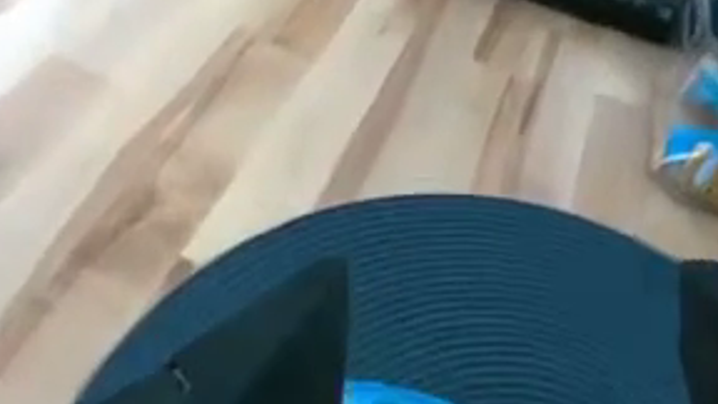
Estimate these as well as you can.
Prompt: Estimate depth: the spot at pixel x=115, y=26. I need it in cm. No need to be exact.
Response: about 50 cm

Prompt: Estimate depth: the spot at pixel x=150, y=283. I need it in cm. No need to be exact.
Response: about 38 cm

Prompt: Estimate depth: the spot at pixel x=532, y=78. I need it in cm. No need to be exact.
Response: about 53 cm

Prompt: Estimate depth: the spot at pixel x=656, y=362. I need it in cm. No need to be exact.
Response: about 39 cm

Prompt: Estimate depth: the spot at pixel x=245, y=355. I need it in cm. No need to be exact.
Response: about 8 cm

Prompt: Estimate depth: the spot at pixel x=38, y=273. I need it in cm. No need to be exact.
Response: about 38 cm

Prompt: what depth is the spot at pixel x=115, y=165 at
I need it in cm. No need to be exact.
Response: about 42 cm

